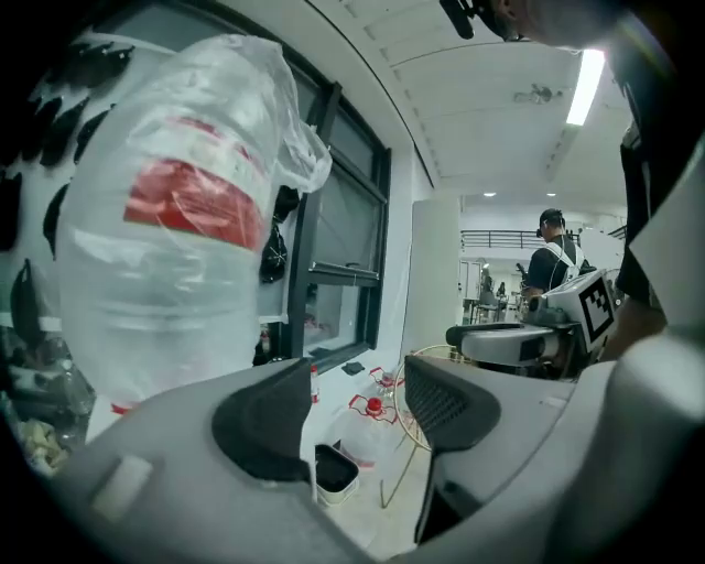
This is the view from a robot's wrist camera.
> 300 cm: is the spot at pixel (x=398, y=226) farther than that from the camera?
No.
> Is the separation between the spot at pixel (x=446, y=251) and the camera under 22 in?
No.
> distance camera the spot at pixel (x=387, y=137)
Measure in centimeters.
Maybe 140.5 cm.
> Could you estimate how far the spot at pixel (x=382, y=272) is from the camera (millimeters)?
About 1562 mm from the camera.
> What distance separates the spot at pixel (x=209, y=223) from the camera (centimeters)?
That's 11.8 cm.
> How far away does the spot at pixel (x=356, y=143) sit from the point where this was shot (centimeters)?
Its depth is about 131.8 cm.
